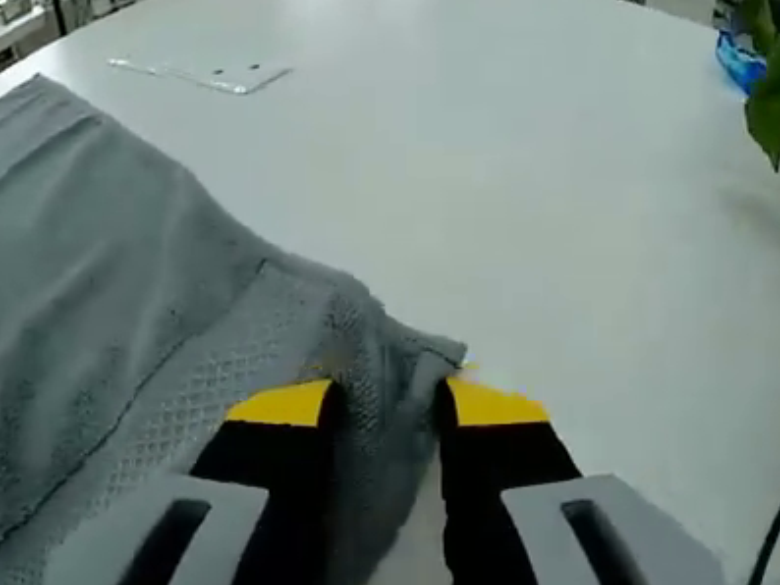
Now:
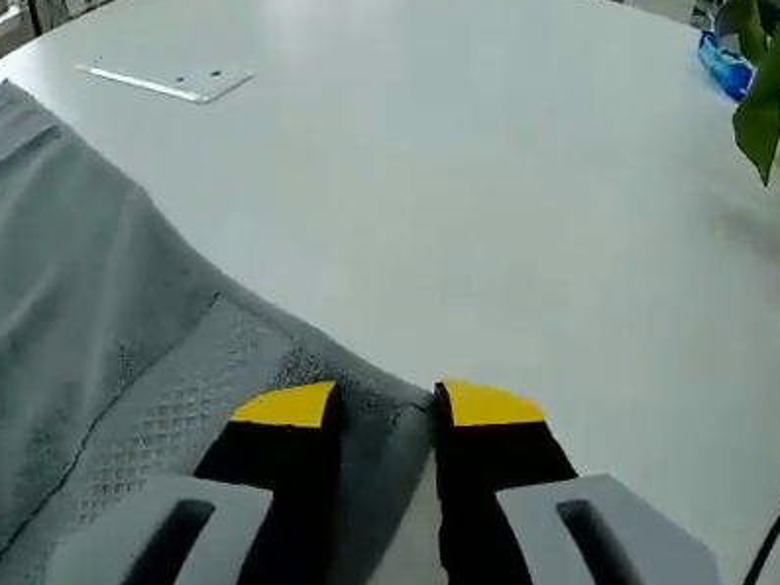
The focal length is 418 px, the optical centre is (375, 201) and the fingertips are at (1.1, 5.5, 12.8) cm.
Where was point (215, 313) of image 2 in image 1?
[262, 279]
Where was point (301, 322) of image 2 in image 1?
[352, 279]
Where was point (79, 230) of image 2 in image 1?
[127, 206]
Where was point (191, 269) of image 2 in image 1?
[238, 241]
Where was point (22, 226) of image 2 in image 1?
[64, 206]
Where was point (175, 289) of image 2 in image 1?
[223, 259]
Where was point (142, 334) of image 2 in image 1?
[190, 300]
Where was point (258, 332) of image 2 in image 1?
[307, 292]
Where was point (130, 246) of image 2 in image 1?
[181, 219]
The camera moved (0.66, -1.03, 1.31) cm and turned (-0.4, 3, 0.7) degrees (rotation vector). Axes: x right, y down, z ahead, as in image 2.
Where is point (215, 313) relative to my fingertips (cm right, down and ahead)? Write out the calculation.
In image 1: (262, 279)
Lens distortion: too large to triangulate
Estimated depth ≈ 14.4 cm
Right of the camera ≈ -6.0 cm
Down from the camera ≈ 4.2 cm
From the fingertips = (right, down, depth) - fingertips = (-6.0, 4.2, 14.4) - (1.1, 5.5, 12.8) = (-7.1, -1.3, 1.6) cm
Between the fingers? no
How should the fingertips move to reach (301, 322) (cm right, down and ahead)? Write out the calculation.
In image 1: (352, 279)
Lens distortion: too large to triangulate
Estimated depth ≈ 14.0 cm
Right of the camera ≈ -2.6 cm
Down from the camera ≈ 4.2 cm
From the fingertips = (right, down, depth) - fingertips = (-2.6, 4.2, 14.0) - (1.1, 5.5, 12.8) = (-3.7, -1.3, 1.2) cm
Between the fingers? maybe
